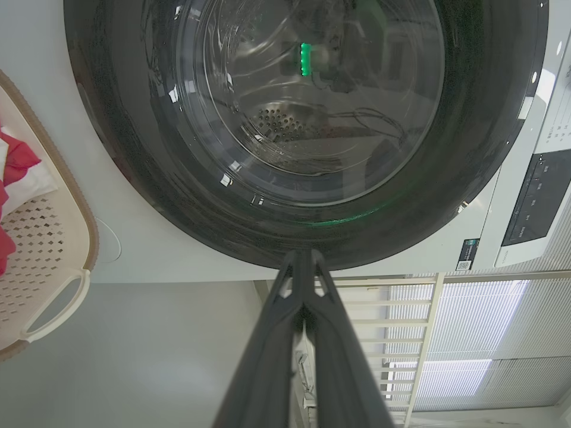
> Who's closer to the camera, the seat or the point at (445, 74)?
Not in this picture.
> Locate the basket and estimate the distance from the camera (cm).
(45, 238), 43.3 cm
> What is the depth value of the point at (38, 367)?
About 49.7 cm.
